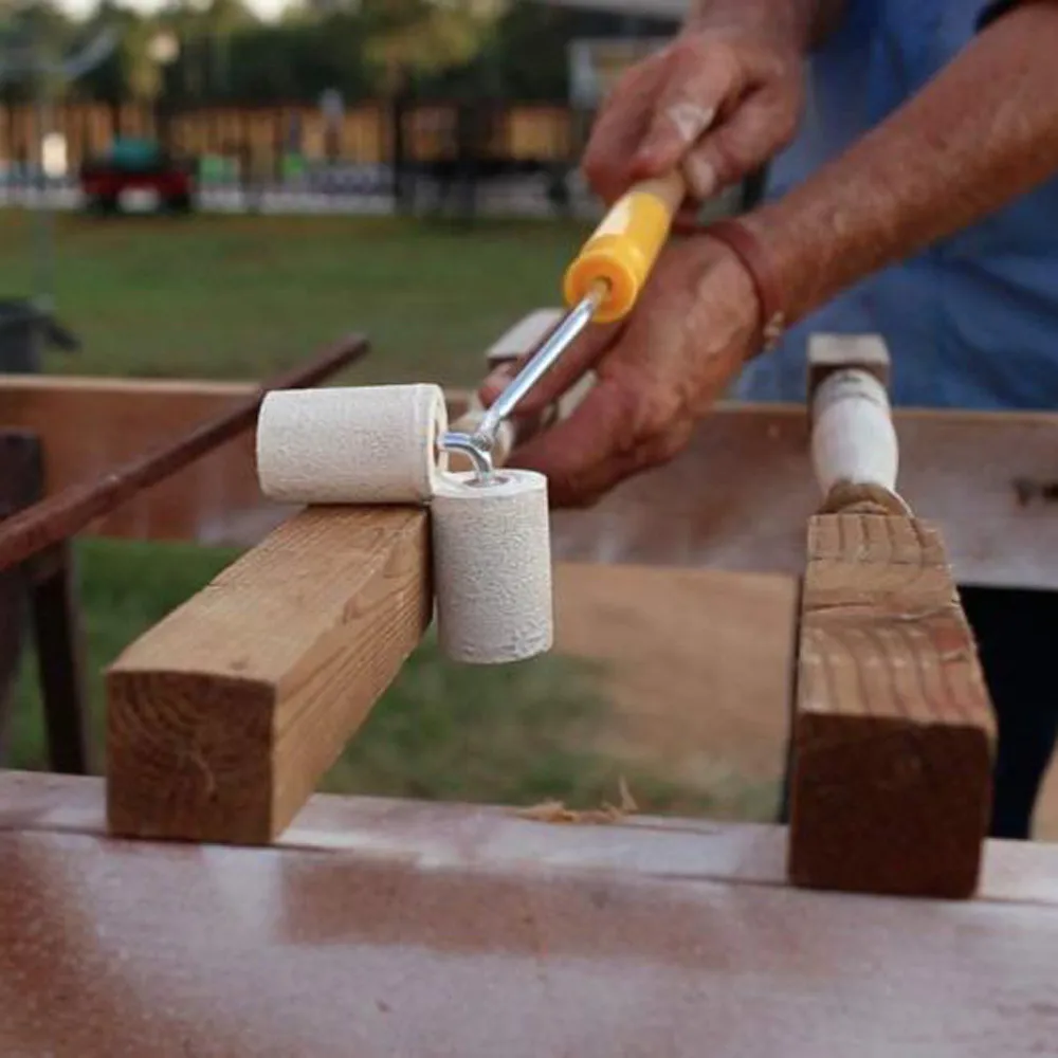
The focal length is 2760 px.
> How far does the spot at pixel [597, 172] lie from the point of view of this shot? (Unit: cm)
About 160 cm
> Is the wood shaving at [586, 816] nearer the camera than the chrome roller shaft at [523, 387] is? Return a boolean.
True
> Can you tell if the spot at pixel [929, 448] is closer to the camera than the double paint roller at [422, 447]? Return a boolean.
False
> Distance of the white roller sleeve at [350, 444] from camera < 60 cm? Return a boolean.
False
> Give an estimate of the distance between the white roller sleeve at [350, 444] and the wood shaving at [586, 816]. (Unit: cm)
About 22 cm
